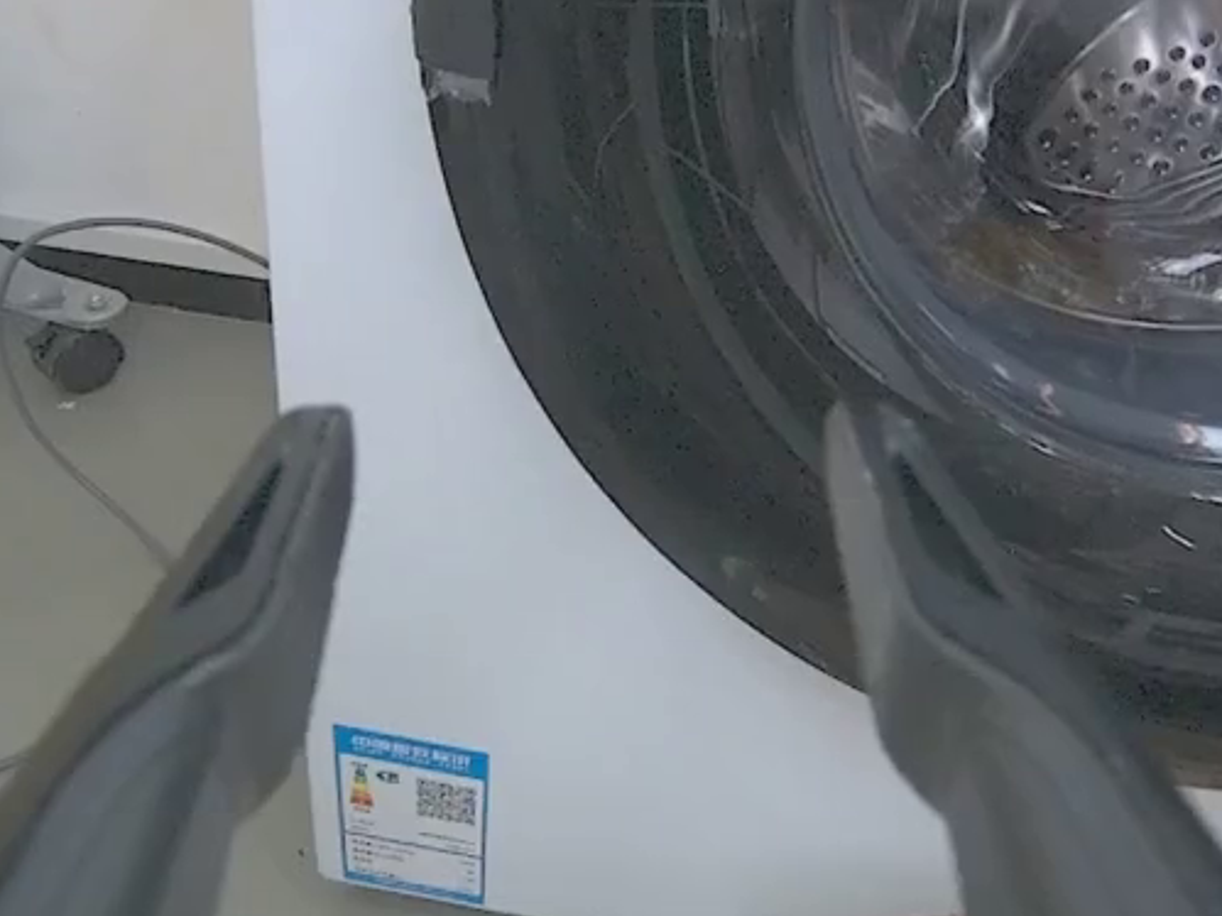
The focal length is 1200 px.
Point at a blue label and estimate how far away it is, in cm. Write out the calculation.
Pixel: (412, 807)
Edges: (338, 802), (485, 828)
Span in the image = √((485 - 338)² + (828 - 802)²) = 149 px
Actual span ≈ 6.8 cm
Depth = focal length · actual span / span in the image = 1200 · 6.8 / 149 = 54.8 cm
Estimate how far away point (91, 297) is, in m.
0.983
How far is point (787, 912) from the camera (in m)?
0.523
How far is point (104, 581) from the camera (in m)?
0.778
